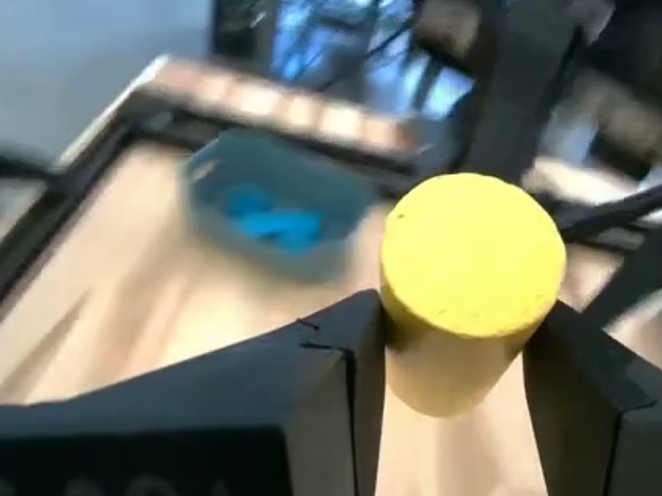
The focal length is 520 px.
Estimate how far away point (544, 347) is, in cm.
8.6
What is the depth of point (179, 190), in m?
0.488
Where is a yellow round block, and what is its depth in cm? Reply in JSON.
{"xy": [471, 241], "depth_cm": 8.2}
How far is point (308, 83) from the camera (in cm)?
225.5
